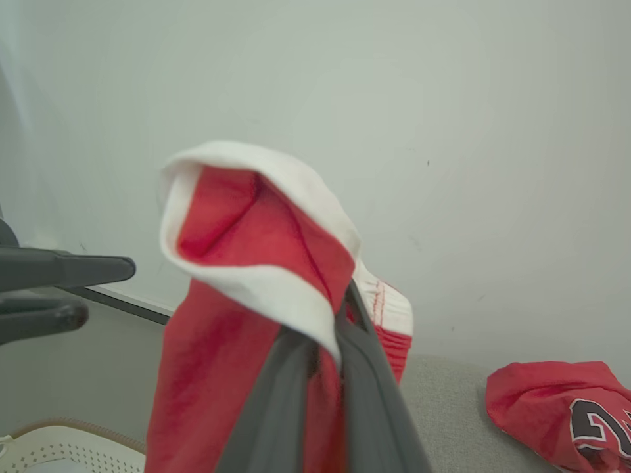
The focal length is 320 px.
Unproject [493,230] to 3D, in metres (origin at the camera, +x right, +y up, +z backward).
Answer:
(0.282, 0.009, -0.493)

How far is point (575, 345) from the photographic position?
0.488m

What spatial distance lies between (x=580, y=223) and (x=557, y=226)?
31 millimetres

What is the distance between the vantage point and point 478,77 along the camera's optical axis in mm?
452

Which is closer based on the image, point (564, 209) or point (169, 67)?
point (564, 209)

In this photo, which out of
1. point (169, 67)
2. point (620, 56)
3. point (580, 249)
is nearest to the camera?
point (620, 56)

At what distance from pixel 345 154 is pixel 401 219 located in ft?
0.479

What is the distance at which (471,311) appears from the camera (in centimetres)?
53.8

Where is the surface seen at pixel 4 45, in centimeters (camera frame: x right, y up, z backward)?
(-67.0, 41.3, -70.8)

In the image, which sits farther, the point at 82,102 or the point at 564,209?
the point at 82,102

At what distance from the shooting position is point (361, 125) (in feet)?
1.734

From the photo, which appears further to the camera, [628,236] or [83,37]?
[83,37]

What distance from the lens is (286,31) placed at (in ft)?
1.735

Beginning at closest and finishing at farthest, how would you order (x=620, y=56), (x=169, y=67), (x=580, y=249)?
(x=620, y=56), (x=580, y=249), (x=169, y=67)

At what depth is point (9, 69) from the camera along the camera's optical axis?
2.369ft

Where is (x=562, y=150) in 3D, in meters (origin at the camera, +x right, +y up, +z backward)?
(0.349, 0.122, -0.436)

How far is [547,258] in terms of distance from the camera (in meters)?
0.474

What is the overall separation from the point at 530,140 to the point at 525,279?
0.704 feet

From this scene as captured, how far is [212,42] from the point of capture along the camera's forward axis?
1.887ft

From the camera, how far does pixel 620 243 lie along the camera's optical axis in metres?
0.434

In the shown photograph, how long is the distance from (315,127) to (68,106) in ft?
1.797

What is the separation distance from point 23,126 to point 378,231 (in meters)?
0.840

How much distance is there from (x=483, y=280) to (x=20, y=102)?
1.040 metres
